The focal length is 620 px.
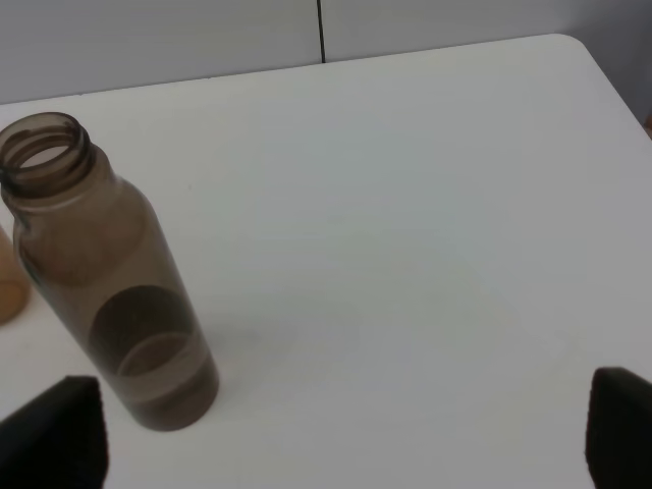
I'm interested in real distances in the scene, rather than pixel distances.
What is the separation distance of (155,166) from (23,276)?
0.155 metres

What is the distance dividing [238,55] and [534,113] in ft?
1.037

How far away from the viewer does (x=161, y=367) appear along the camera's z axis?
36.2 cm

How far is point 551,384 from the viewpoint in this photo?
42.1cm

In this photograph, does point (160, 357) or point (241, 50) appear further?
point (241, 50)

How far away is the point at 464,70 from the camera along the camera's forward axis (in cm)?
66.0

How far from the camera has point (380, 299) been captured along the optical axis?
0.471m

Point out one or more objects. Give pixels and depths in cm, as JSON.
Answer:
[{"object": "pink cup", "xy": [8, 285], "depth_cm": 46.3}]

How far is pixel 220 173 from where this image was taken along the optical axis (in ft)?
1.864

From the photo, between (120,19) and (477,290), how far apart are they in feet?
1.476

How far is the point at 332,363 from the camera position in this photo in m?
0.437

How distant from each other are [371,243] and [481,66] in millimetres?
276

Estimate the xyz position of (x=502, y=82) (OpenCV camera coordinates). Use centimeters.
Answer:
(18.0, -16.9, 64.4)

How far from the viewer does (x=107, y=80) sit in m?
0.682

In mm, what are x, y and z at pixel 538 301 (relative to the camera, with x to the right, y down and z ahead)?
(157, 41, 465)

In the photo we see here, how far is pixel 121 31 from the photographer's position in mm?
647

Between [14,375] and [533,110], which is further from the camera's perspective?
[533,110]
